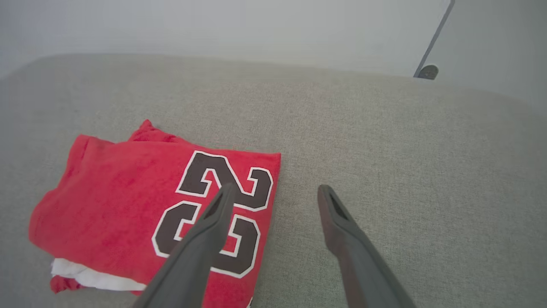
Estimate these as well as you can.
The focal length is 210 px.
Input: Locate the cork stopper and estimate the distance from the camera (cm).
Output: Not in view
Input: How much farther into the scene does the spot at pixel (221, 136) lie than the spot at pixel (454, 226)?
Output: 7.0cm
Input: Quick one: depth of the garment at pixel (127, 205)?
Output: 17.9cm
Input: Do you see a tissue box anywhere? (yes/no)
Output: No
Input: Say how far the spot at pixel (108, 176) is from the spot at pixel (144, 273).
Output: 9.9cm
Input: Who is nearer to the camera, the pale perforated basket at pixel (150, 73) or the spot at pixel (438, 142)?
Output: Not in view
